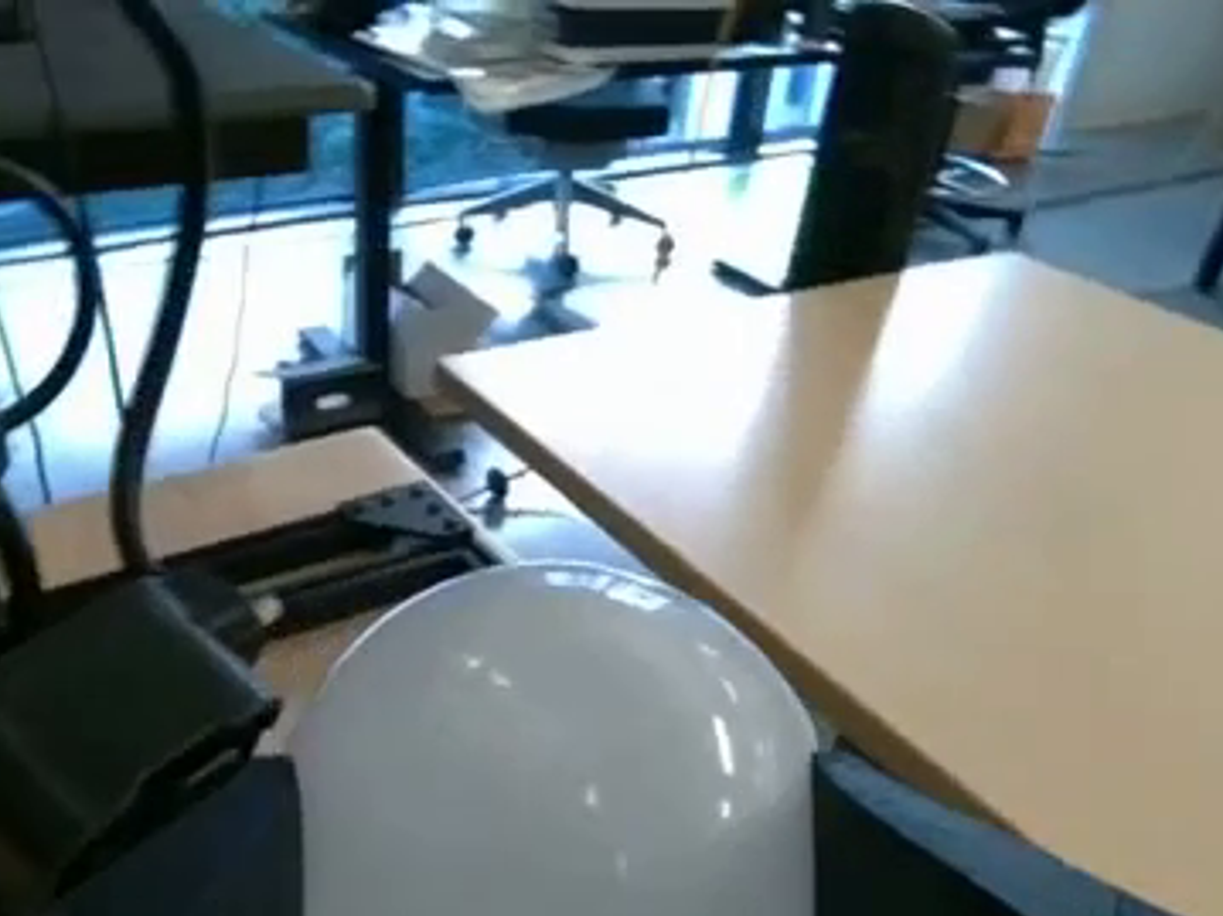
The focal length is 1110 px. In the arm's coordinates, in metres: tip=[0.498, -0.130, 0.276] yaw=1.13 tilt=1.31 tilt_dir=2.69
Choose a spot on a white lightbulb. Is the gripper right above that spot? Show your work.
White lightbulb: pixel (560, 835)
Where the gripper would land: (563, 801)
Offset right in the image ≈ -0.002 m
Offset up in the image ≈ -0.011 m
Image right, in the arm's axes = (cos(yaw), sin(yaw)) = (cos(1.13), sin(1.13)) = (0.427, 0.904)
Image up, in the arm's axes = (-sin(yaw), cos(yaw)) = (-0.904, 0.427)
Move = offset right × image right + offset up × image up = -0.002 × (0.427, 0.904) + (-0.011) × (-0.904, 0.427) = (0.009, -0.007) m
New position = tip + move = (0.498, -0.130) + (0.009, -0.007) = (0.507, -0.137) m
Distance to move = √(0.009² + (-0.007)²) = 0.011 m
Lined up (within 0.02 m)? 0.011 < 0.02, so yes
